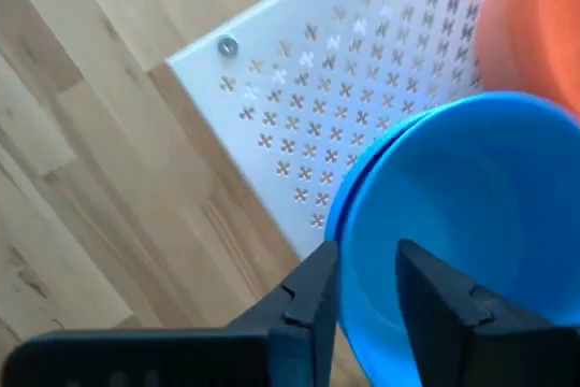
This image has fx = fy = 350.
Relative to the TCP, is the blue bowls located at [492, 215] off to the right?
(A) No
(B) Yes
B
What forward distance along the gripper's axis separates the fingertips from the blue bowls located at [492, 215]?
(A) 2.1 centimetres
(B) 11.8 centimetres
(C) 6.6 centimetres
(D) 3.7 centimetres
C
